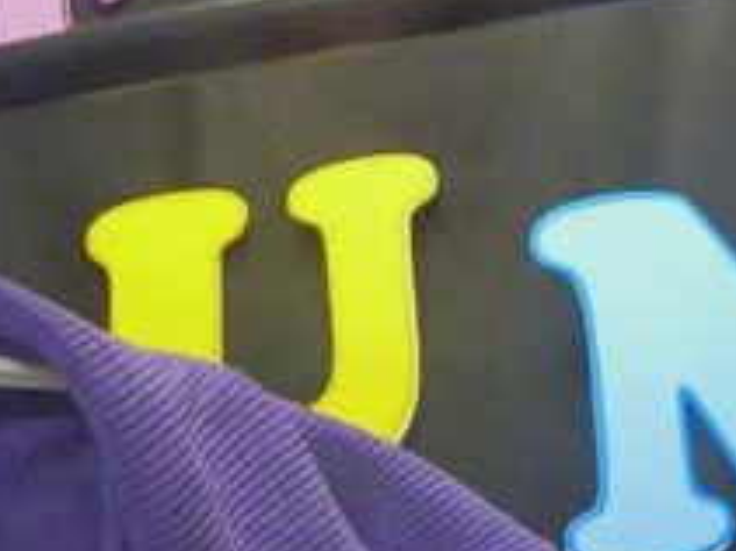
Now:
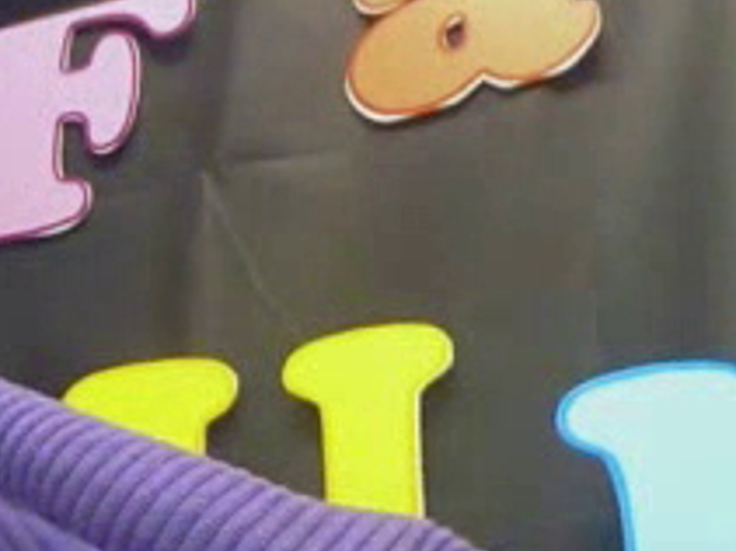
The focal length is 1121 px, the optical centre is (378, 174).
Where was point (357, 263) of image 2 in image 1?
[348, 99]
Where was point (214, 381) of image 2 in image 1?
[227, 210]
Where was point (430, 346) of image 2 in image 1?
[417, 176]
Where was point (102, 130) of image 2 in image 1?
out of view
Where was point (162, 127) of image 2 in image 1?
out of view
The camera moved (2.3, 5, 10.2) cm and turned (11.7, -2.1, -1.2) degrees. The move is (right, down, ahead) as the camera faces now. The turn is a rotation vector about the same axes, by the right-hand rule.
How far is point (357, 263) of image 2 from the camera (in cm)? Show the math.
Match in image 1: (348, 99)
Lens distortion: too large to triangulate
Estimated depth ~ 83.8 cm
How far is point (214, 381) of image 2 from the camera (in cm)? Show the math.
Match in image 1: (227, 210)
Lens distortion: too large to triangulate
Estimated depth ~ 81.9 cm
